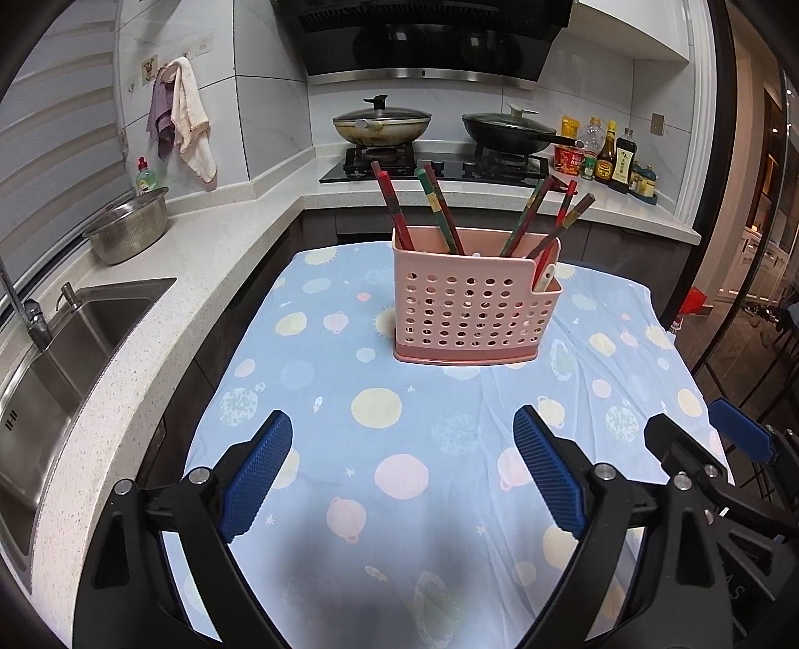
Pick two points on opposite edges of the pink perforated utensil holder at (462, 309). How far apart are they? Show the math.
True size ≈ 16.0 cm
Opposite edges: (476, 228), (476, 365)
Size in the image = 365 − 228 = 137 px
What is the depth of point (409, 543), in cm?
20.9
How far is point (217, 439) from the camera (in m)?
0.275
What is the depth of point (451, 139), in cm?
109.7
